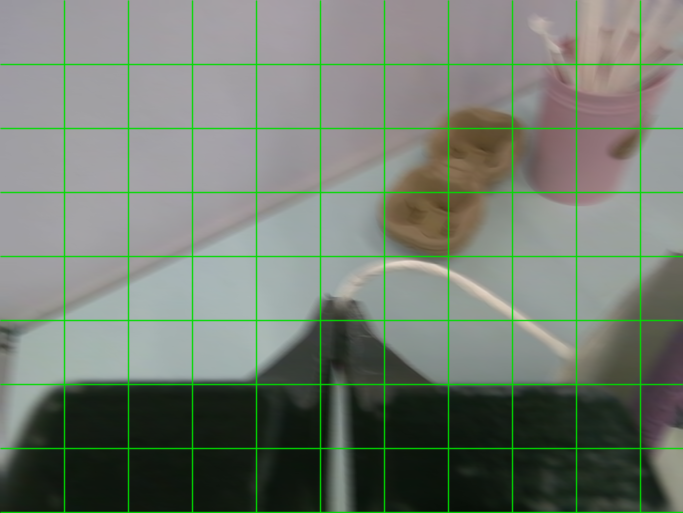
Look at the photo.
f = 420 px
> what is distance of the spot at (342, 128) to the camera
57.8 centimetres
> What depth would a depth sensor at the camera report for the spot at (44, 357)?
56.7 centimetres
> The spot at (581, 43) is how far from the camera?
41.7 centimetres
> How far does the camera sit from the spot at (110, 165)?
49.2 centimetres
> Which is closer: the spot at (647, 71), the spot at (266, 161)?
the spot at (647, 71)
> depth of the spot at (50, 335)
58.5 centimetres
